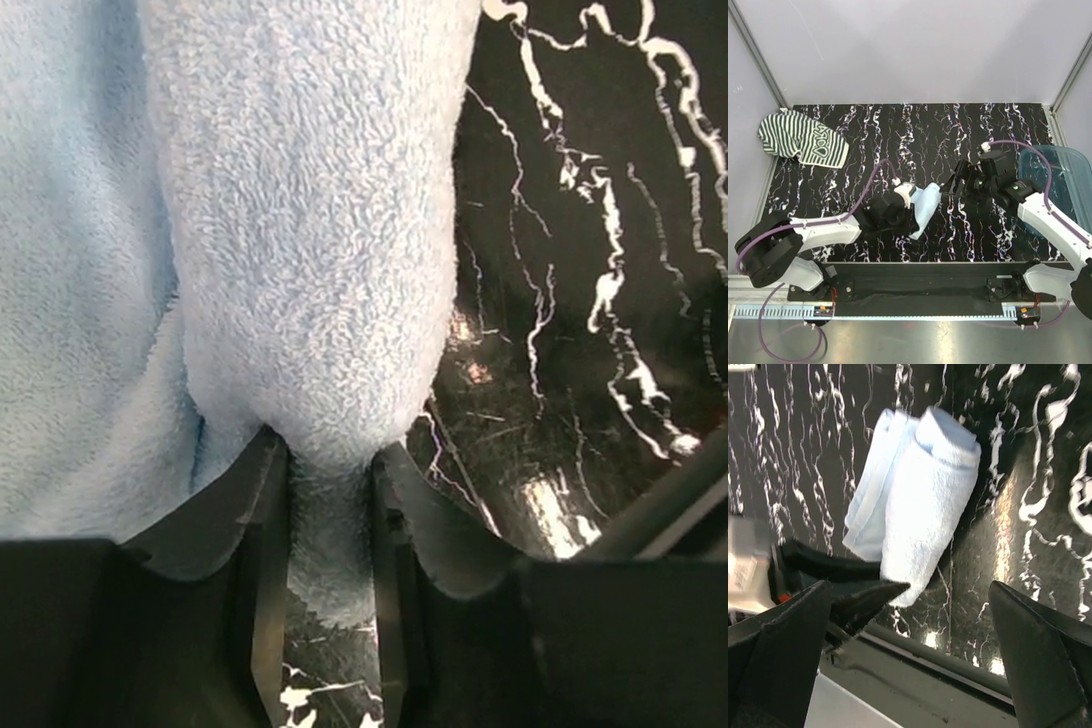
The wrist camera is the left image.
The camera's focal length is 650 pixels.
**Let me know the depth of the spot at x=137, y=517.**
It's 14.1 centimetres away.

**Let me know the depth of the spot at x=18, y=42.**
It's 12.5 centimetres away.

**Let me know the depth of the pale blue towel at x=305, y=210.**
It's 11.1 centimetres away.

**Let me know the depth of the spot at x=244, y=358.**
It's 11.8 centimetres away.

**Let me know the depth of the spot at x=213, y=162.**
It's 11.1 centimetres away.

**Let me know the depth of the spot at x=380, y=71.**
It's 11.1 centimetres away.

